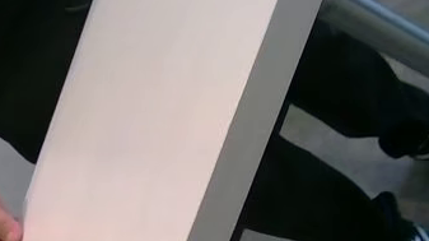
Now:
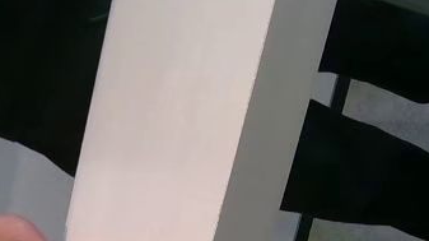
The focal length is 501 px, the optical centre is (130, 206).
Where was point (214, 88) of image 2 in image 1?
[221, 48]
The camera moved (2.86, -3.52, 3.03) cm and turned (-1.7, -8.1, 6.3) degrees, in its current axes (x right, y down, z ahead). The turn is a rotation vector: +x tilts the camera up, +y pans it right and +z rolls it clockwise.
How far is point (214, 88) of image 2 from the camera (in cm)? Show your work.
In image 1: (221, 48)
Lens distortion: small
With the camera's turn undone = (221, 48) rotated by (1.7, 8.1, -6.3) degrees = (278, 12)
Parallax in y = 12 - 88 = -76 px
Pixels from centre = 12 - 206 = -194 px
Depth = (focal length * move down - pixels from centre * move ahead) / parallax = (501 * (-3.52) - (-194) * 3.03) / (-76) = (-1763.52 - (-587.82)) / (-76) = -1175.7 / (-76) = 15.5 cm
